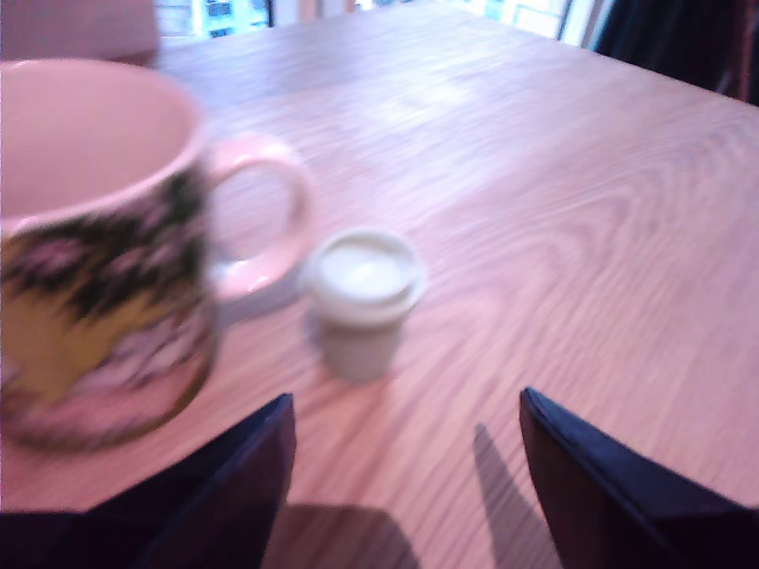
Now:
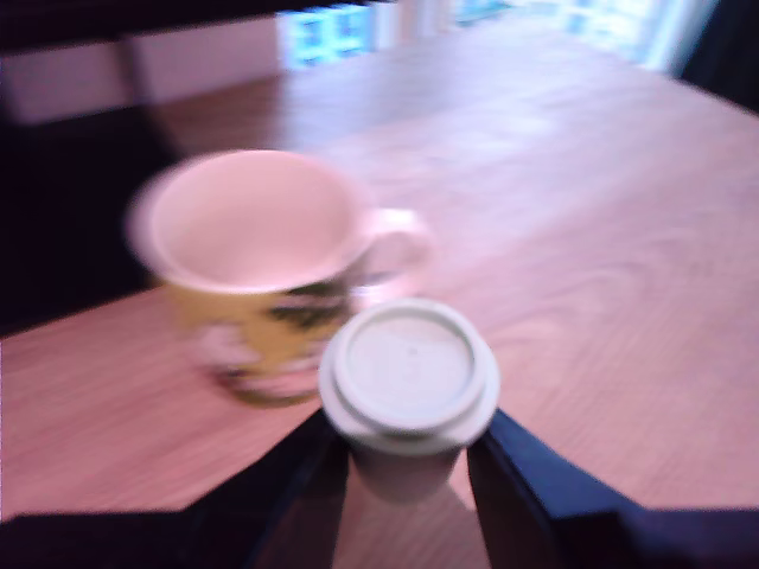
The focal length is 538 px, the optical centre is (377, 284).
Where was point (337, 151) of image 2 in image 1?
[217, 122]
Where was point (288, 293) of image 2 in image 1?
[49, 237]
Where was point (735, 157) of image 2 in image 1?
[666, 117]
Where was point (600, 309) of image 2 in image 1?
[540, 279]
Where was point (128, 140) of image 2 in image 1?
out of view
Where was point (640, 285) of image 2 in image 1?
[584, 248]
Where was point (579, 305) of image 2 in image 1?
[515, 275]
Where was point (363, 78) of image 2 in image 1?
[254, 52]
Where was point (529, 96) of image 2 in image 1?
[442, 67]
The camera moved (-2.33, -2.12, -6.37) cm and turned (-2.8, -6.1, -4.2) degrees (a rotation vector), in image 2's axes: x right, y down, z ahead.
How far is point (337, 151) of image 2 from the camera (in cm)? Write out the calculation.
Same point in image 1: (217, 122)
Lens distortion: small
Without the rotation = (217, 122) rotated by (2.8, 6.1, 4.2) degrees = (289, 88)
Parallax in y = 88 − 151 = -63 px
Pixels from centre = 88 − 284 = -196 px
Depth = (focal length × move down − pixels from centre × move ahead) / parallax = (538 × (-2.12) − (-196) × (-6.37)) / (-63) = (-1140.56 − 1248.52) / (-63) = -2389.08 / (-63) = 37.9 cm
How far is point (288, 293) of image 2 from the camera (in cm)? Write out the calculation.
Same point in image 1: (49, 237)
Lens distortion: small
Without the rotation = (49, 237) rotated by (2.8, 6.1, 4.2) degrees = (126, 193)
Parallax in x = 126 − 288 = -162 px
Pixels from centre = 126 − 377 = -251 px
Depth = (focal length × move right − pixels from centre × move ahead) / parallax = (538 × (-2.33) − (-251) × (-6.37)) / (-162) = (-1253.54 − 1598.87) / (-162) = -2852.41 / (-162) = 17.6 cm
